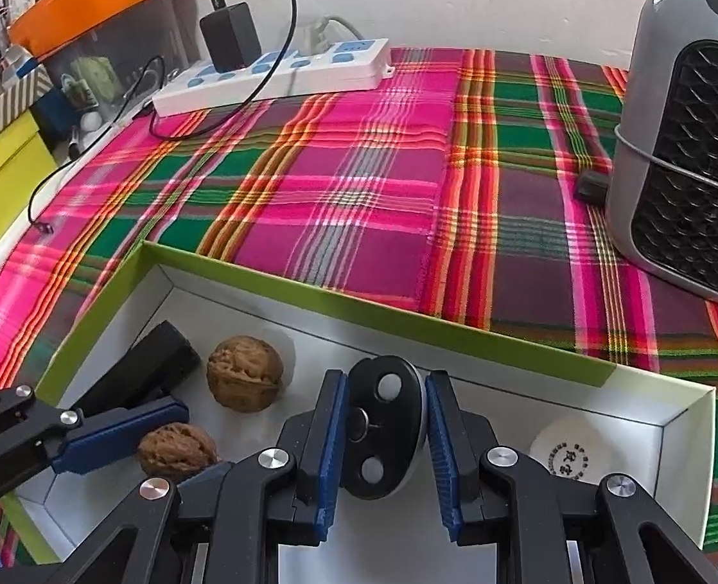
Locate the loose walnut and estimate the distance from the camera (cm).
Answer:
(245, 374), 13.1 cm

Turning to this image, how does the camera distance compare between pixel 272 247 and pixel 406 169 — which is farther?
pixel 406 169

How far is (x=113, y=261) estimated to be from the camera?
0.735 ft

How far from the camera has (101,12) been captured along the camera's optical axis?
0.30 m

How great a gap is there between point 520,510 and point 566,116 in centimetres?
27.7

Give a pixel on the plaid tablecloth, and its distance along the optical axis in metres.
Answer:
[358, 187], 0.220 metres

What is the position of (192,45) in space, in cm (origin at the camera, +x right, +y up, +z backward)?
(-26.6, 37.8, -48.9)

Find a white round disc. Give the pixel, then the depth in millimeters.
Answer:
[567,453], 98 millimeters

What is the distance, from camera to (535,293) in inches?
6.18

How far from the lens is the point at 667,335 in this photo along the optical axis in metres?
0.13

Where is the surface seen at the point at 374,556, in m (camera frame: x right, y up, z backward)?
(0.004, -0.085, -0.107)

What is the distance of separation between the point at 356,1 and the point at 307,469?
0.49m

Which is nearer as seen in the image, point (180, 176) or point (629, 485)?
point (629, 485)

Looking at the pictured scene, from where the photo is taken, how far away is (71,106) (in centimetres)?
42.9

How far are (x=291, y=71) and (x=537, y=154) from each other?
0.728 feet

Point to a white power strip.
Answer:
[280,77]

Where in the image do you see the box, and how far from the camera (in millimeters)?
[520,350], 109 millimeters

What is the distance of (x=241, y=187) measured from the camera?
0.791ft

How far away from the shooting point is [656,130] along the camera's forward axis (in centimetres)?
10.2

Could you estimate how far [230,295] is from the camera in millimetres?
167

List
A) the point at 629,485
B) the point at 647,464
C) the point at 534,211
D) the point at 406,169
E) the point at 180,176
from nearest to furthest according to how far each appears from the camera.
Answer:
the point at 629,485 < the point at 647,464 < the point at 534,211 < the point at 406,169 < the point at 180,176

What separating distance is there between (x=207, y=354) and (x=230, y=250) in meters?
0.06
